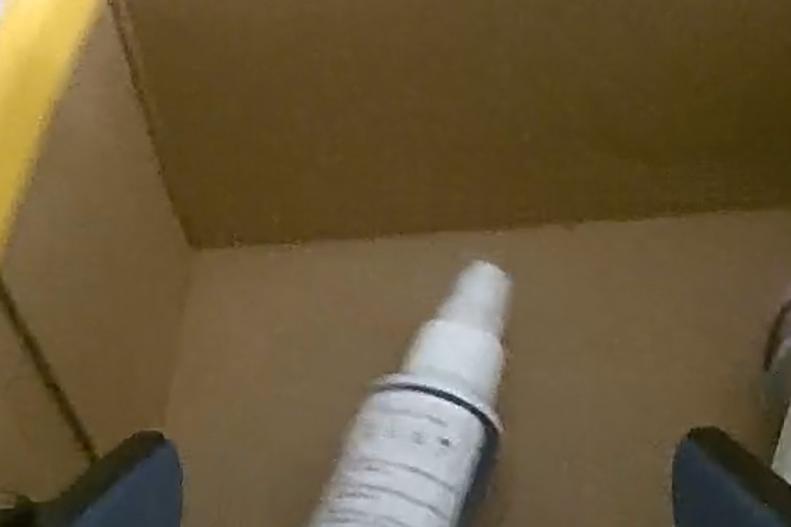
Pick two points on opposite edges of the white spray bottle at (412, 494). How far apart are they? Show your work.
True size ≈ 3.0 cm
Edges: (334, 465), (473, 518)
Size in pixels = √((473 − 334)² + (518 − 465)²) = 149 px
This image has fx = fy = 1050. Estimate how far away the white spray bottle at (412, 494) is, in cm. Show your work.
Depth = focal length × true size / size in pixels = 1050 × 3.0 / 149 = 21.1 cm
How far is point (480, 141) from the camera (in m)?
0.272
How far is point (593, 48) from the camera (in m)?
0.250
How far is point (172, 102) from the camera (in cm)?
26.2
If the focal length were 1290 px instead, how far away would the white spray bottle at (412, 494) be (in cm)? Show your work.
Depth = focal length × true size / size in pixels = 1290 × 3.0 / 149 = 26.0 cm
